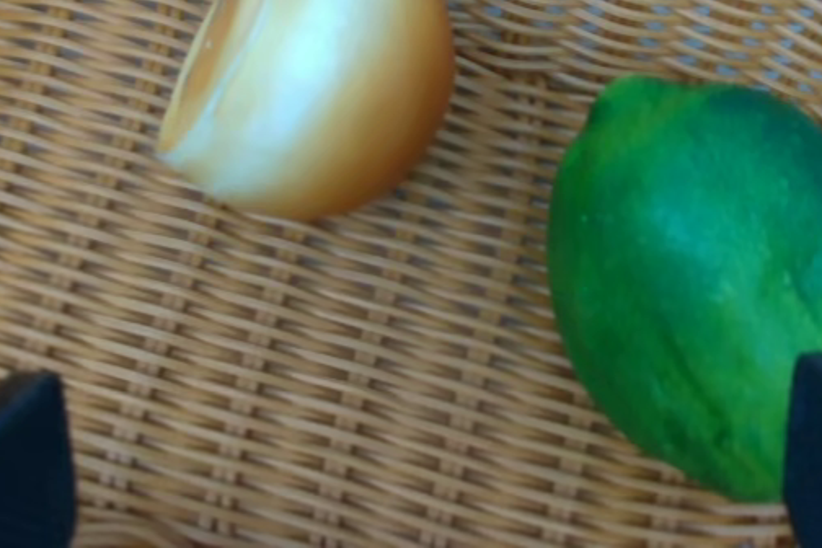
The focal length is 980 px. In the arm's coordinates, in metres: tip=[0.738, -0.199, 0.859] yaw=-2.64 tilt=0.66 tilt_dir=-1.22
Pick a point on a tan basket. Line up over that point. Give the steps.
Tan basket: at (351, 380)
Spot straight below the gripper: (360, 422)
Offset right in the image ≈ -0.003 m
Offset up in the image ≈ 0.010 m
Image right, in the arm's axes = (cos(yaw), sin(yaw)) = (cos(-2.64), sin(-2.64)) = (-0.877, -0.481)
Image up, in the arm's axes = (-sin(yaw), cos(yaw)) = (0.481, -0.877)
Move = offset right × image right + offset up × image up = -0.003 × (-0.877, -0.481) + 0.010 × (0.481, -0.877) = (0.007, -0.007) m
Target = tip + move = (0.738, -0.199) + (0.007, -0.007) = (0.745, -0.206) m
Length of the move = √(0.007² + (-0.007)²) = 0.010 m
Lined up before moving (within 0.02 m)? 0.010 < 0.02, so yes
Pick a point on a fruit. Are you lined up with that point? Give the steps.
Fruit: at (716, 247)
Spot straight below the gripper: (360, 422)
Offset right in the image ≈ 0.061 m
Offset up in the image ≈ 0.032 m
Image right, in the arm's axes = (cos(yaw), sin(yaw)) = (cos(-2.64), sin(-2.64)) = (-0.877, -0.481)
Image up, in the arm's axes = (-sin(yaw), cos(yaw)) = (0.481, -0.877)
Move = offset right × image right + offset up × image up = 0.061 × (-0.877, -0.481) + 0.032 × (0.481, -0.877) = (-0.038, -0.057) m
Target = tip + move = (0.738, -0.199) + (-0.038, -0.057) = (0.700, -0.256) m
Length of the move = √((-0.038)² + (-0.057)²) = 0.069 m
Lined up (within 0.02 m)? 0.069 ≥ 0.02, so no
